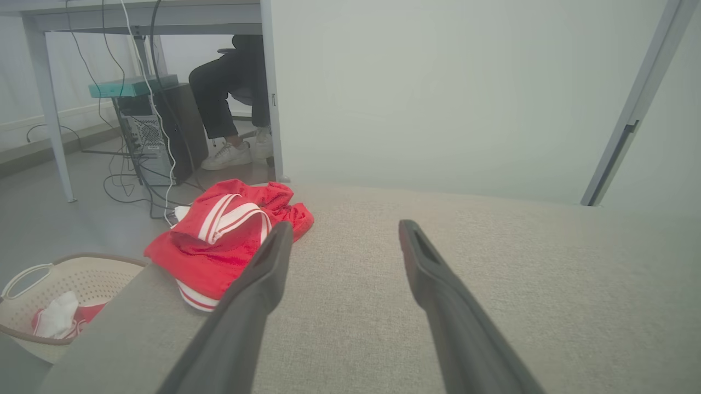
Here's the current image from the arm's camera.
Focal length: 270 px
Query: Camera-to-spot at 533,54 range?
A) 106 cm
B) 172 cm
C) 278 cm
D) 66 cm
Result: D
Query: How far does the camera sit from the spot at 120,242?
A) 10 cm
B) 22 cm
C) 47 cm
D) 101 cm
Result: D
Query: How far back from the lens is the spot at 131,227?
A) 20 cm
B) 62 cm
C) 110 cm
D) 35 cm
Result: C
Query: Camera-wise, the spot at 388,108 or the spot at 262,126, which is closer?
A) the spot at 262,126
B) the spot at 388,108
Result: B
